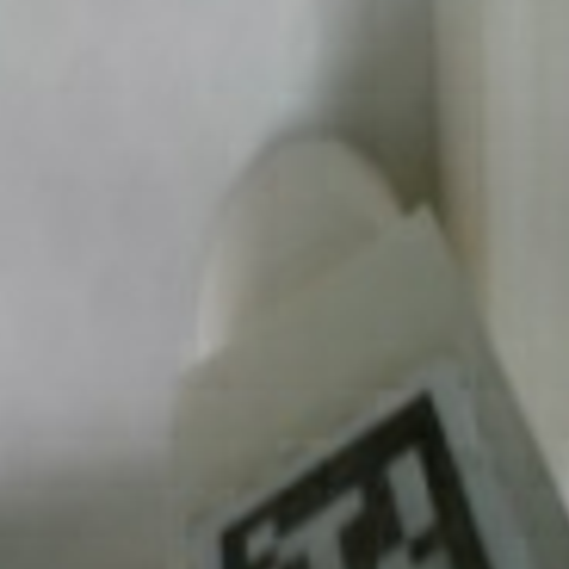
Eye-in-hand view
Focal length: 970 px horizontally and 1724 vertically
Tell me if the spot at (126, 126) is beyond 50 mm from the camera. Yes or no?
yes

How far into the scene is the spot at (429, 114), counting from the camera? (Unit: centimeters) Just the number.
13.8

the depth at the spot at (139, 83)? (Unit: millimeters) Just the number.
134

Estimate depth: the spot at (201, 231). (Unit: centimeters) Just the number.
13.8

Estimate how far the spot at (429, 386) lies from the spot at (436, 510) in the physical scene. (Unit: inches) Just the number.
0.5

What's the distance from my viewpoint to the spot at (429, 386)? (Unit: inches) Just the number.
3.5

